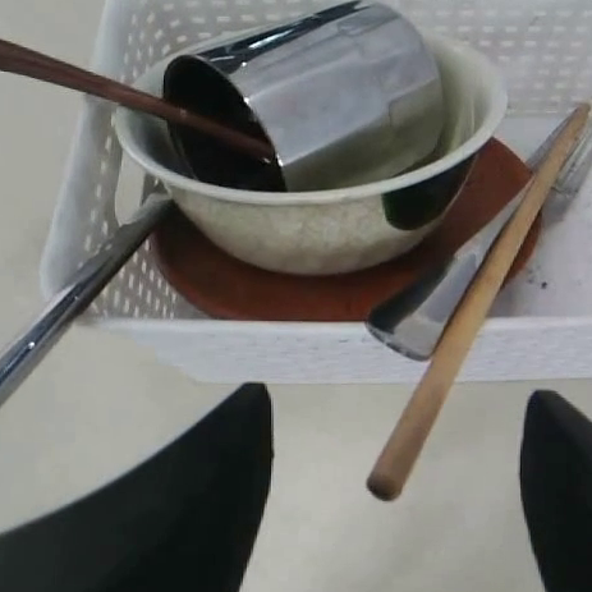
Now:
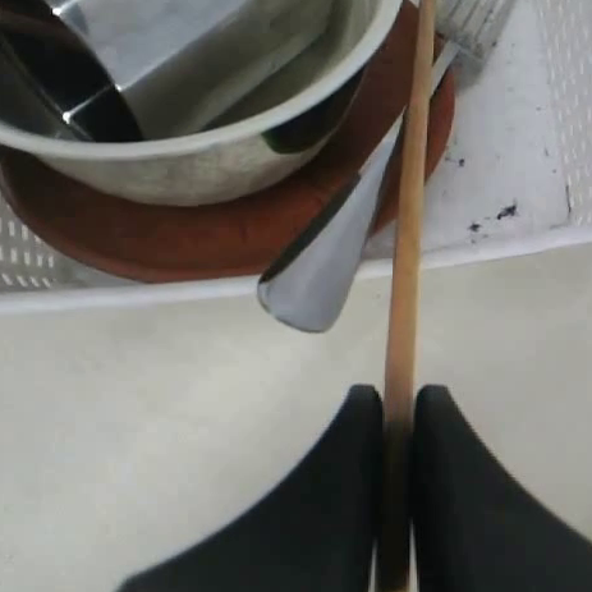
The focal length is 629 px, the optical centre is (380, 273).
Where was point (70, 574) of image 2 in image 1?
out of view
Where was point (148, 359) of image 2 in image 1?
hidden
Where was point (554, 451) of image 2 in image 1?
out of view
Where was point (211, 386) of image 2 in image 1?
[306, 482]
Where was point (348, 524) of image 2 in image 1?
on the gripper
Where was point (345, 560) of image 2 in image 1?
on the gripper
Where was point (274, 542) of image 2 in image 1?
on the gripper
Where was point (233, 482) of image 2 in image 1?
[334, 582]
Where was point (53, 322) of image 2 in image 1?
[156, 432]
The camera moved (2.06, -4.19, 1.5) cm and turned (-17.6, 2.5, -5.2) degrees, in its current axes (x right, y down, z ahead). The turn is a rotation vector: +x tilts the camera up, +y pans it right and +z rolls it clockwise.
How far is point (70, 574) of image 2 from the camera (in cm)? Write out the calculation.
Match in image 1: out of view, so can't triangulate
Depth ≈ 22.4 cm
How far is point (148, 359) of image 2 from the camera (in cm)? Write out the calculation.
Match in image 1: hidden, so can't triangulate
Depth ≈ 23.5 cm
